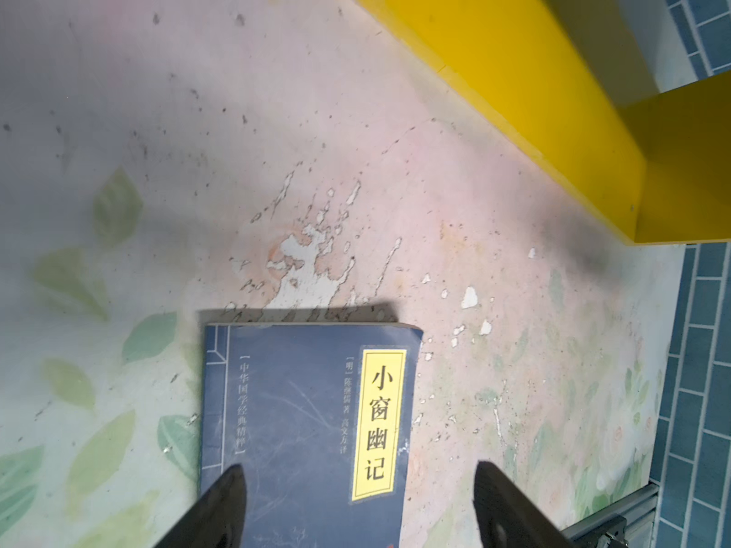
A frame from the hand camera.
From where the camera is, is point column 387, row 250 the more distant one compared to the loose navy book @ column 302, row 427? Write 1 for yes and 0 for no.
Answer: 1
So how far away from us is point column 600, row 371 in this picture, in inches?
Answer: 17 inches.
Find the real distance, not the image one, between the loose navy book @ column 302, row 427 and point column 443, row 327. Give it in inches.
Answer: 5 inches.
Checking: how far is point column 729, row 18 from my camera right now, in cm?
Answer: 52 centimeters.
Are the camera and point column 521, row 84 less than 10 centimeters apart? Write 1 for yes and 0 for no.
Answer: 0
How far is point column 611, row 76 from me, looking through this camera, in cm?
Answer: 36 centimeters.
